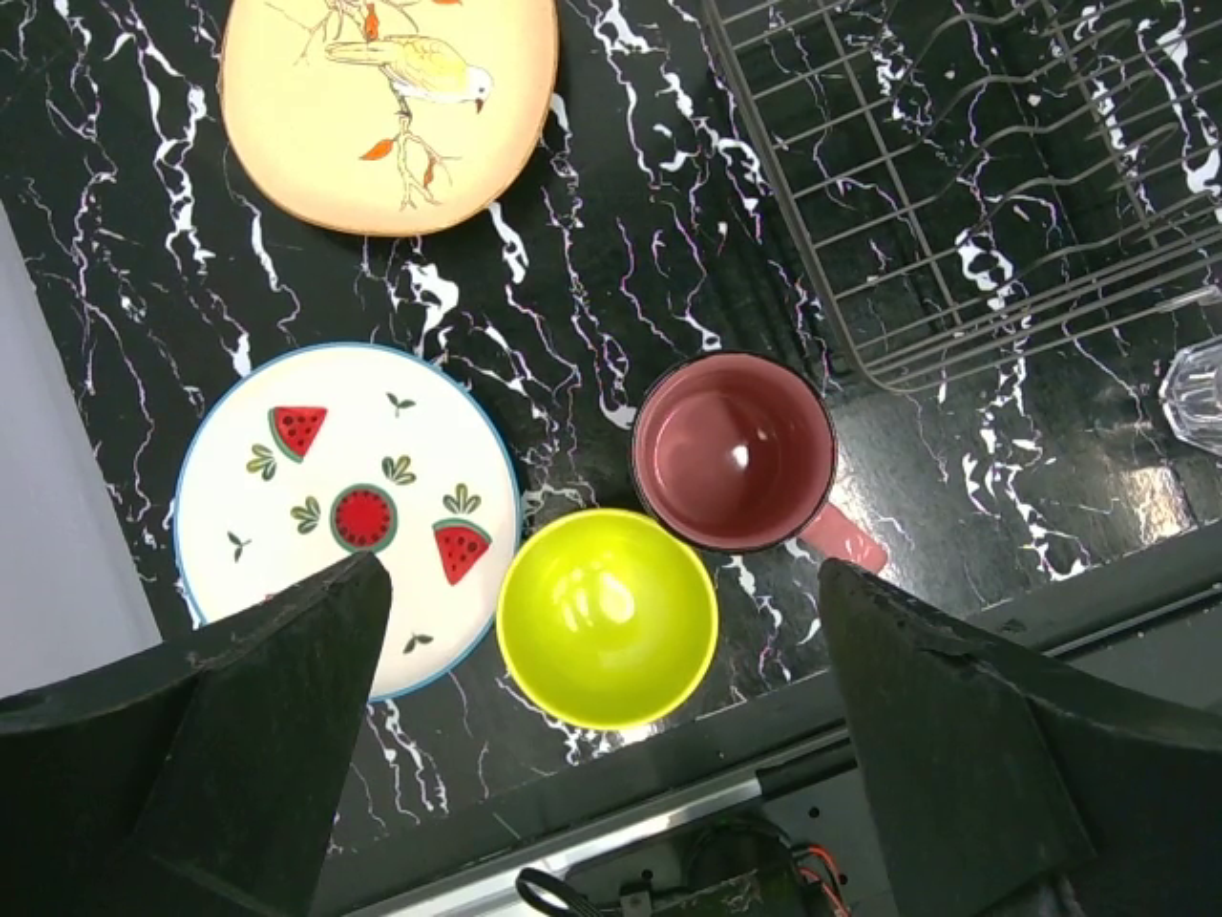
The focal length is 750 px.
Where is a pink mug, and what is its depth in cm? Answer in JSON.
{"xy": [732, 434], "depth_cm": 41.9}
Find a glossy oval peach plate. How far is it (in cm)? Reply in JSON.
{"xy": [384, 115], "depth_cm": 43.7}
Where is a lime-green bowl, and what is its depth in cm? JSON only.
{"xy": [608, 602], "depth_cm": 41.2}
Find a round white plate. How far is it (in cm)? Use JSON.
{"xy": [346, 447], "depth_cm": 43.7}
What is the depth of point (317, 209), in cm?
42.3
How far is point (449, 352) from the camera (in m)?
0.44
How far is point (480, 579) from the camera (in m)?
0.43
